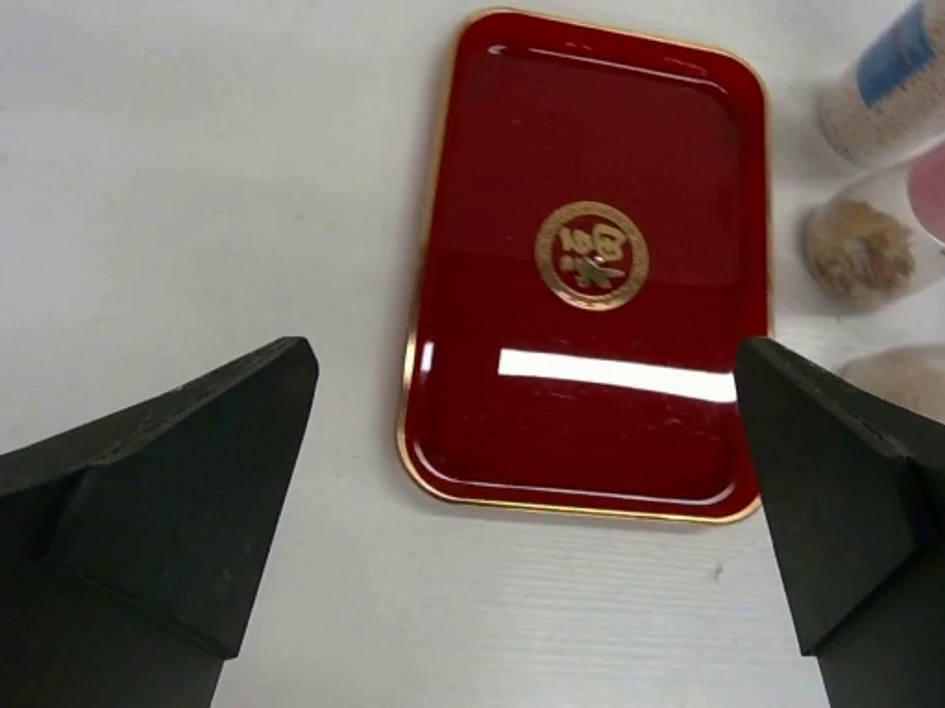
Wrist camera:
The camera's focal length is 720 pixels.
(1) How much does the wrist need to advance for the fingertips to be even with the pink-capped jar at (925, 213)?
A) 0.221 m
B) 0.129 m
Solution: B)
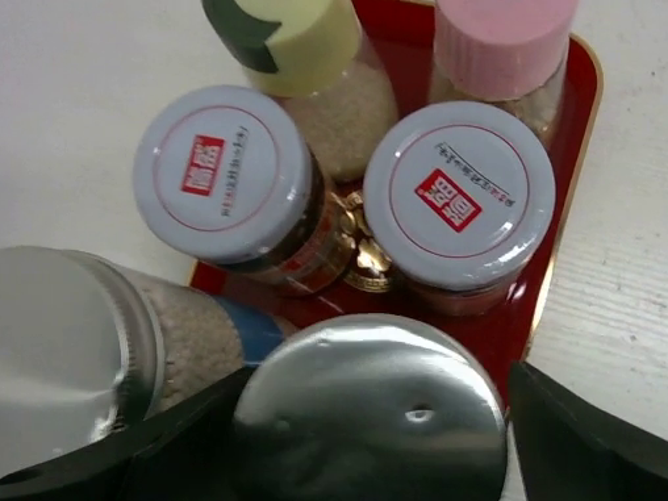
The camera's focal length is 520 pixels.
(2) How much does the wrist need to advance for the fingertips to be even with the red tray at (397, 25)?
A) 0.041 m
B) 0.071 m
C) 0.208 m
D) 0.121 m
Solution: C)
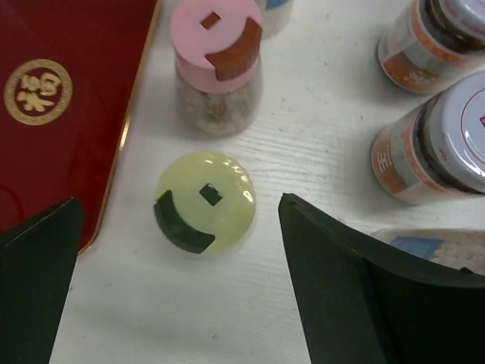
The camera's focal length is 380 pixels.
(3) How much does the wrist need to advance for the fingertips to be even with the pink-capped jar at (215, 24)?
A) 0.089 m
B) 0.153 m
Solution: A)
